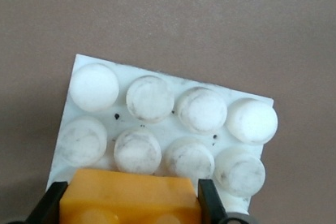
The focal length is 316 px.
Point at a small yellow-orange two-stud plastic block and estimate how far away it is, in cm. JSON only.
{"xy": [128, 217], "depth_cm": 13.6}
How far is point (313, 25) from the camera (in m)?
0.208
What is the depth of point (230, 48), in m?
0.203
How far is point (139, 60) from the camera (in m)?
0.196
